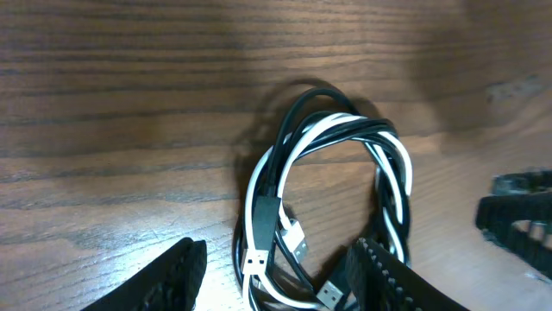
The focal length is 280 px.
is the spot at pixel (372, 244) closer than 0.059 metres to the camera no
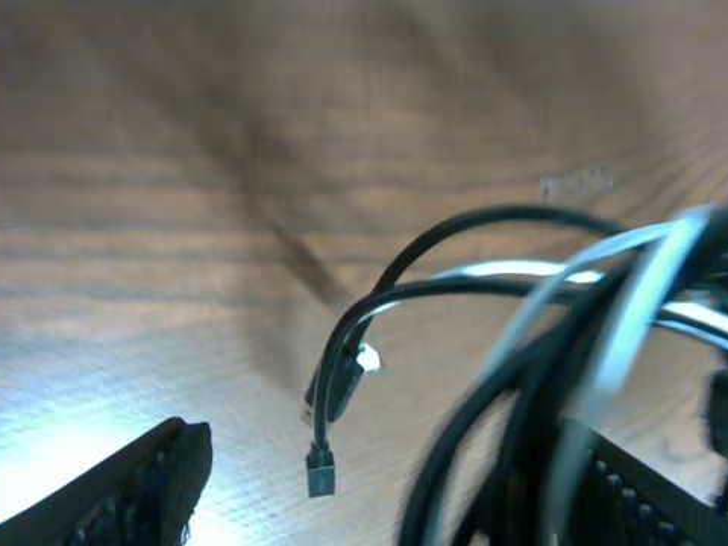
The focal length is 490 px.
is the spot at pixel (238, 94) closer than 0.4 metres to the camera yes
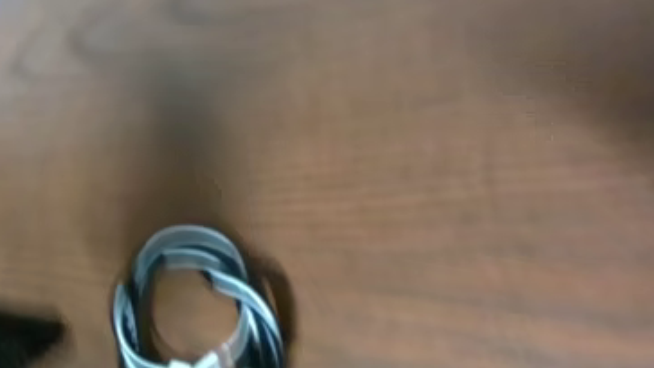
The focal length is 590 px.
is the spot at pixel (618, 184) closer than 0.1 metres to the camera no
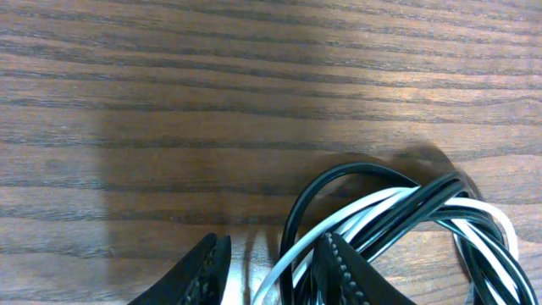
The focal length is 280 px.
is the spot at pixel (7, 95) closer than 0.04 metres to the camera no
